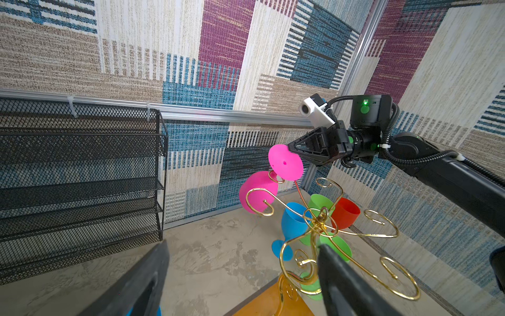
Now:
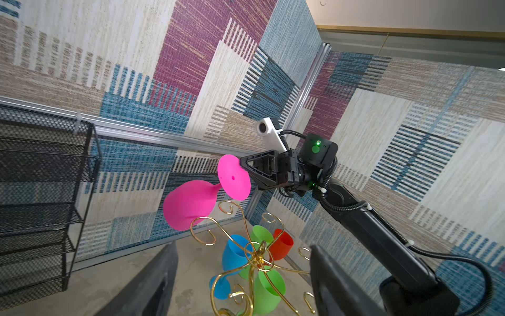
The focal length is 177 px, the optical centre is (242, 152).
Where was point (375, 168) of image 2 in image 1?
[482, 115]
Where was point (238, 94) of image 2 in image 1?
[283, 57]
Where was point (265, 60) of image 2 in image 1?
[310, 9]
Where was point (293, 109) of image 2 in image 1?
[352, 62]
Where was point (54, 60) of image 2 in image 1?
[125, 62]
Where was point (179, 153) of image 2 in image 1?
[231, 129]
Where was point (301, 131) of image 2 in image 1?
[364, 87]
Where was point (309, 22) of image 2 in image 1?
out of view
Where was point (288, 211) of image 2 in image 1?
[352, 179]
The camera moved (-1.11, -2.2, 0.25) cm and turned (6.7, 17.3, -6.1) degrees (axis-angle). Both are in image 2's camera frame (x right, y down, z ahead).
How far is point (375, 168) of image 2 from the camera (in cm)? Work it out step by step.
Same point in image 1: (482, 115)
Lens distortion: small
Corrected for the turn = (482, 115) rotated by (-6.7, -17.3, 6.1) degrees = (372, 159)
Shift in y = 159 − 168 = -9 px, too small to triangulate
Depth by eye ≈ 70.3 cm
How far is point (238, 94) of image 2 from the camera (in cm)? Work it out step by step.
Same point in image 1: (283, 57)
Lens distortion: small, but non-square pixels can throw off triangulation
Depth by eye ≈ 62.6 cm
